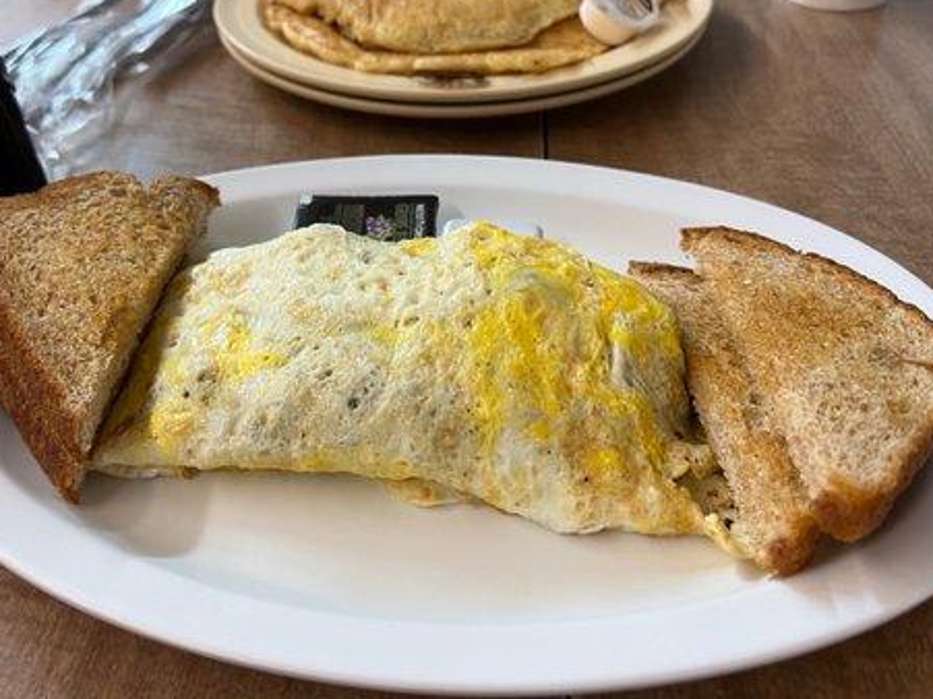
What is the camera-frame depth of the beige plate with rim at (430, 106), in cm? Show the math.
Edges: (227, 52), (695, 46)
True size parallel to the image plane ≈ 20.3 cm
Size in the image = √((695 - 227)² + (52 - 46)²) = 468 px
Focal length ≈ 870 px
Depth = focal length × true size / size in the image = 870 × 20.3 / 468 = 37.7 cm
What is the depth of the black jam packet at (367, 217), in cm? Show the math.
Edges: (295, 217), (437, 217)
True size parallel to the image plane ≈ 5.1 cm
Size in the image = 437 - 295 = 142 px
Depth = focal length × true size / size in the image = 870 × 5.1 / 142 = 31.2 cm
